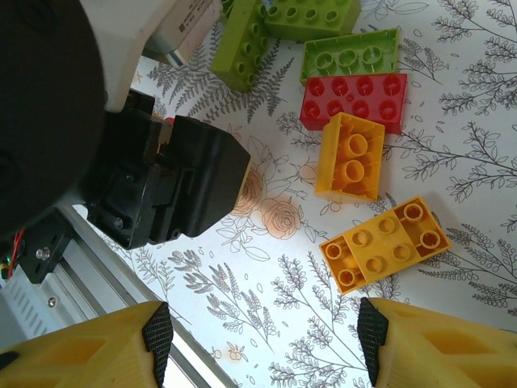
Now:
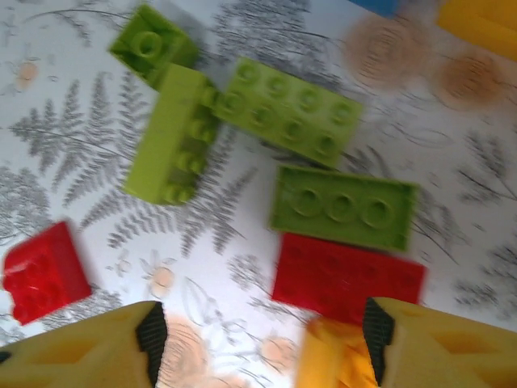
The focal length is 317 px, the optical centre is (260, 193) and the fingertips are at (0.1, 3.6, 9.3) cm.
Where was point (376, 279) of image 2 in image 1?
[371, 89]
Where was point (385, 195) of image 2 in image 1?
[377, 42]
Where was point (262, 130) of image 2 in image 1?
[293, 21]
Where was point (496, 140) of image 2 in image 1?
out of view
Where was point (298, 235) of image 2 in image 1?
[318, 77]
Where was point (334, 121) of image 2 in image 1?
[337, 3]
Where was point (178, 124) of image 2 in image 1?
[243, 26]
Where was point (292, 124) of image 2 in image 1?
[310, 13]
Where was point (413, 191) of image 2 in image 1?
[395, 34]
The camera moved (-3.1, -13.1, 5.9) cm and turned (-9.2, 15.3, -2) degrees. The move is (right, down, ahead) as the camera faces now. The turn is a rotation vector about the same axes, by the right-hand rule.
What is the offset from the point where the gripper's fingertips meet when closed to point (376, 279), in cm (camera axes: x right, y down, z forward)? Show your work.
In image 1: (371, 89)
Lens distortion: small
Corrected for the turn = (371, 89) rotated by (9.2, -15.3, 2) degrees = (291, 39)
Parallax in y = 39 - 279 = -240 px
Pixels from centre = 39 - 193 = -154 px
Depth = (focal length * move down - pixels from centre * move ahead) / parallax = (317 * (-13.1) - (-154) * 5.9) / (-240) = (-4152.7 - (-908.6)) / (-240) = -3244.1 / (-240) = 13.5 cm
Right of the camera = (x - centre x) * depth / focal length = (376 - 260) * 13.5 / 317 = 4.9 cm
Down from the camera = (y - centre y) * depth / focal length = (279 - 193) * 13.5 / 317 = 3.7 cm
Offset = (right, down, depth) - fingertips = (4.9, 3.7, 13.5) - (0.1, 3.6, 9.3) = (4.8, 0.1, 4.2) cm
Between the fingers? no
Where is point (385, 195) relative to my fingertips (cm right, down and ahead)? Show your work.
In image 1: (377, 42)
Lens distortion: small
Corrected for the turn = (377, 42) rotated by (9.2, -15.3, 2) degrees = (300, -11)
Parallax in y = -11 - 195 = -206 px
Pixels from centre = -11 - 193 = -204 px
Depth = (focal length * move down - pixels from centre * move ahead) / parallax = (317 * (-13.1) - (-204) * 5.9) / (-206) = (-4152.7 - (-1203.6)) / (-206) = -2949.1 / (-206) = 14.3 cm
Right of the camera = (x - centre x) * depth / focal length = (385 - 260) * 14.3 / 317 = 5.6 cm
Down from the camera = (y - centre y) * depth / focal length = (195 - 193) * 14.3 / 317 = 0.1 cm
Offset = (right, down, depth) - fingertips = (5.6, 0.1, 14.3) - (0.1, 3.6, 9.3) = (5.5, -3.5, 5.0) cm
Between the fingers? no
